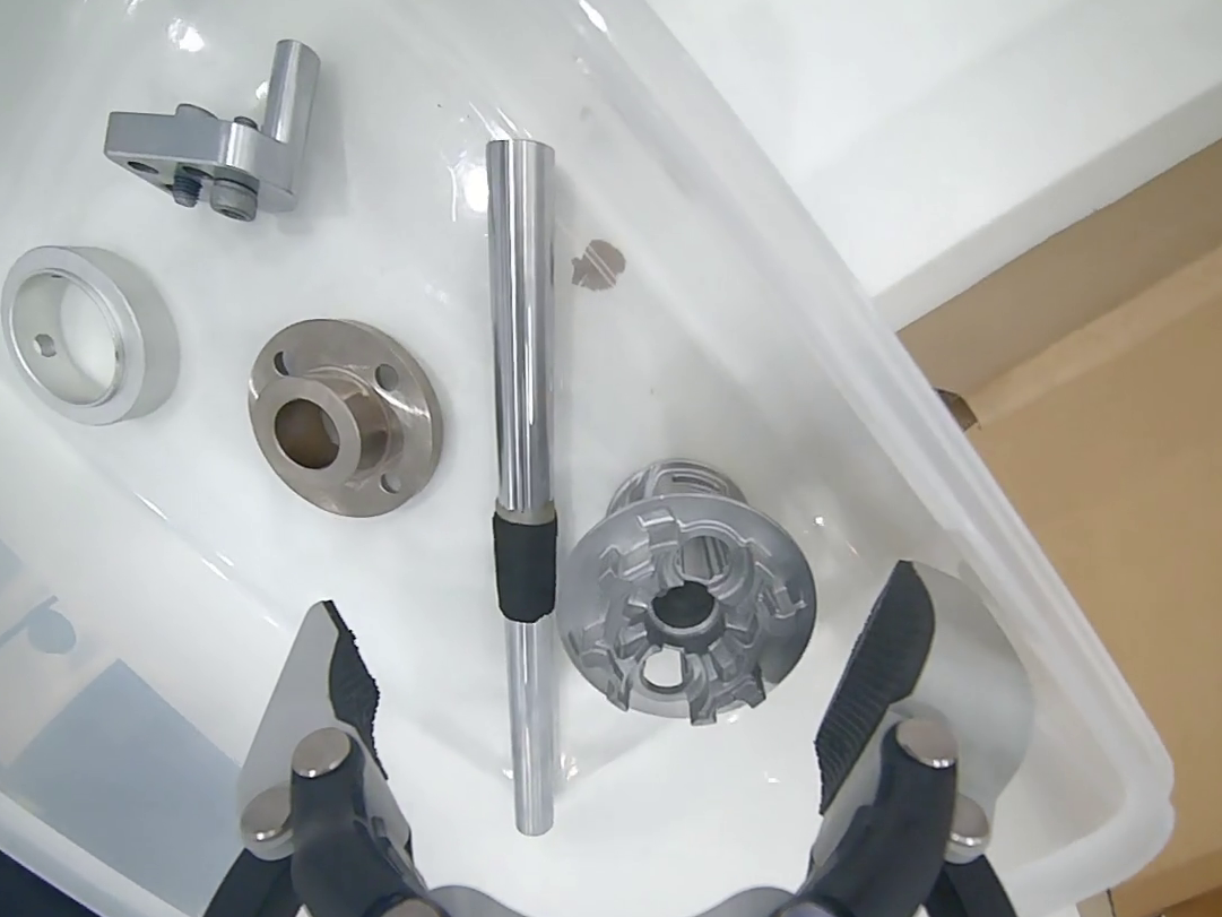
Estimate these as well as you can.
With image x growing to the right, if the target is the grey toothed hub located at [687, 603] and the gripper is at the flange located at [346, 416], is the error (target x minus gripper x) positive or negative?
Options: negative | positive
Answer: positive
If the grey toothed hub were nudged slightly to the right from the camera's view, would the grey toothed hub and the flange end up closer together or further apart?
Options: further apart | closer together
Answer: further apart
Reading the photo row by row from the top, which of the flange or the grey toothed hub would you reach first?
Options: the flange | the grey toothed hub
Answer: the flange
A horizontal line sweeps up the photo from the bottom edge. Which of the flange or the grey toothed hub does it touch first?
Options: the flange | the grey toothed hub
Answer: the grey toothed hub
